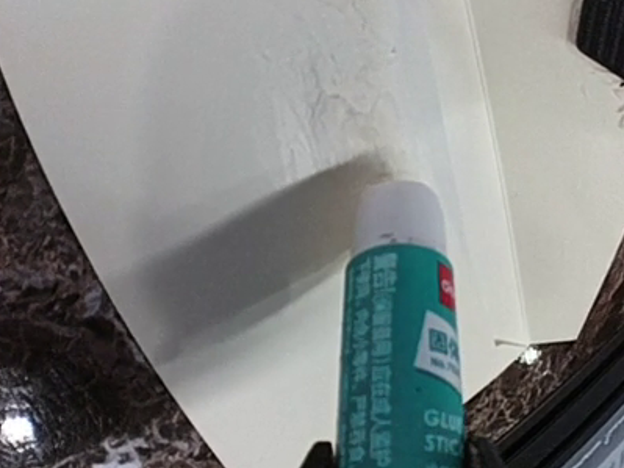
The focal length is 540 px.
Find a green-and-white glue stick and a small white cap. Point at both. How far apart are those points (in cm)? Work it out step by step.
Green-and-white glue stick: at (399, 448), depth ≈ 7.7 cm
Small white cap: at (399, 212), depth ≈ 11.2 cm
Gap across the image ≈ 3.5 cm
Depth gap = 11.2 - 7.7 = 3.5 cm
Straight-line distance = √(gap across the image² + depth gap²) = √(3.5² + 3.5²) = 4.9 cm
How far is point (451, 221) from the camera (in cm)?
14.9
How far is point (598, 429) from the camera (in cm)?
24.2
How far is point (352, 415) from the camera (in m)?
0.08
